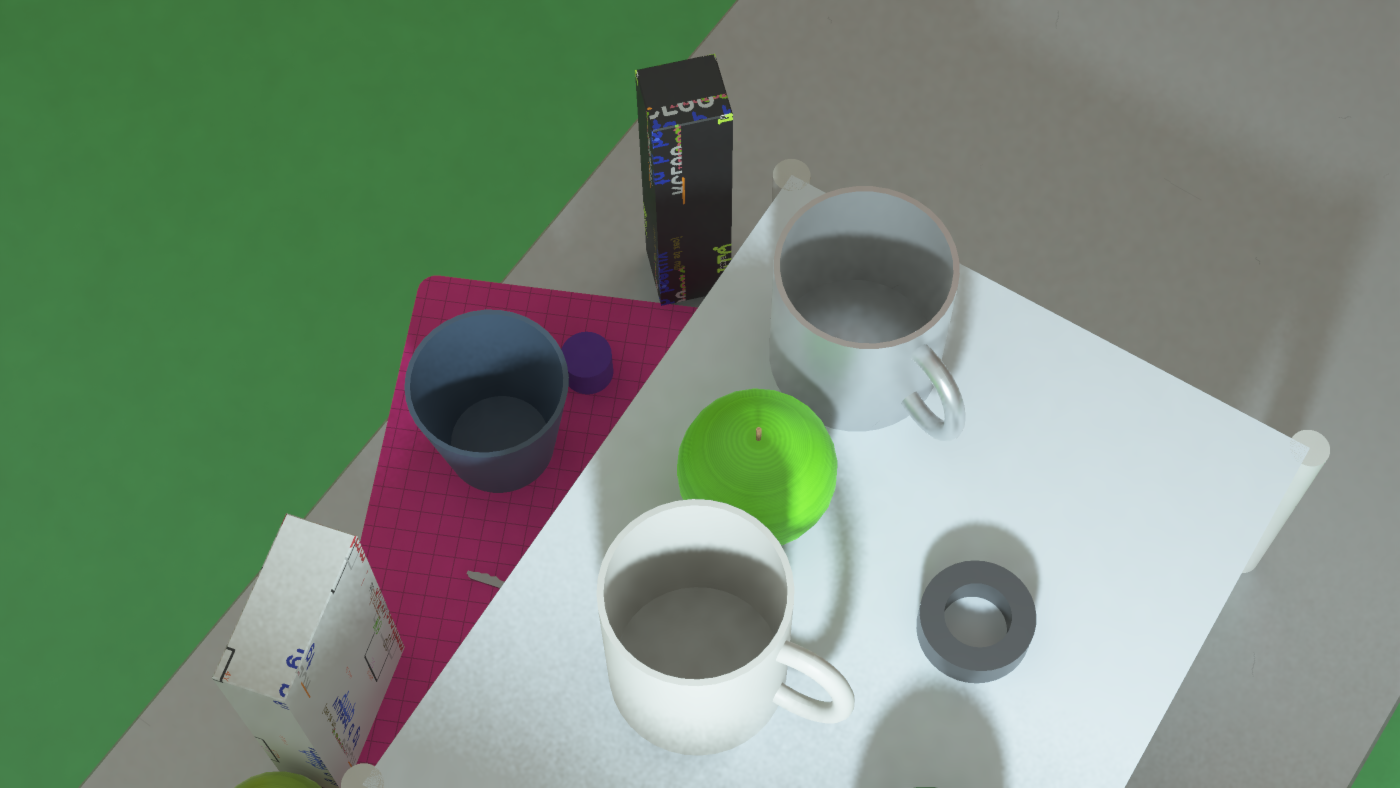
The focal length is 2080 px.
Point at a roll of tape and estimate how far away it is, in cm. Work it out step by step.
Pixel: (987, 588)
Edge pixels: (953, 677), (998, 565)
Span in pixels = √((998 - 953)² + (677 - 565)²) = 121 px
True span ≈ 5.9 cm
Distance from the camera = focal length · true span / span in pixels = 2080 · 5.9 / 121 = 101.4 cm
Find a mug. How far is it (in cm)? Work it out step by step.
Pixel: (866, 295)
Edge pixels: (867, 186), (867, 430)
Span in pixels = 430 - 186 = 244 px
True span ≈ 12.3 cm
Distance from the camera = focal length · true span / span in pixels = 2080 · 12.3 / 244 = 104.9 cm
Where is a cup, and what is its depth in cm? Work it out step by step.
Pixel: (489, 397)
Edge pixels: (463, 480), (503, 311)
Span in pixels = √((503 - 463)² + (480 - 311)²) = 174 px
True span ≈ 9.7 cm
Distance from the camera = focal length · true span / span in pixels = 2080 · 9.7 / 174 = 116.0 cm
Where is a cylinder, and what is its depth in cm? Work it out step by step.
Pixel: (588, 362)
Edge pixels: (582, 332), (594, 392)
Span in pixels = √((594 - 582)² + (392 - 332)²) = 61 px
True span ≈ 3.6 cm
Distance from the camera = focal length · true span / span in pixels = 2080 · 3.6 / 61 = 122.8 cm
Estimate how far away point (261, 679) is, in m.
0.973
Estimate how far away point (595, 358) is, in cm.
120.9
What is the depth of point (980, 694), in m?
0.987
